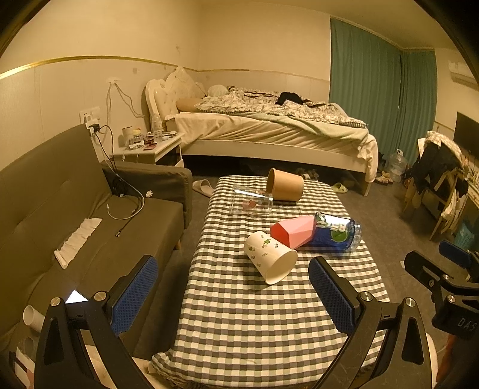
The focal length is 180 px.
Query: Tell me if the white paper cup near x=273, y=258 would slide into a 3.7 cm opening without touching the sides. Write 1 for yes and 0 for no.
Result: 0
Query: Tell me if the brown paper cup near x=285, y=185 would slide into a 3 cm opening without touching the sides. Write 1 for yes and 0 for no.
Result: 0
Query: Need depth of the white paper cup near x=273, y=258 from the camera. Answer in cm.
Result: 27.0 cm.
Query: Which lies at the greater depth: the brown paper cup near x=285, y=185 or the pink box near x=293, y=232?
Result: The brown paper cup.
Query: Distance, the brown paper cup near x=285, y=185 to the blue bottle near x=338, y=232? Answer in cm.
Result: 19.0 cm.
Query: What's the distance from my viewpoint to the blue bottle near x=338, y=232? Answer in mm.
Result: 326 mm.
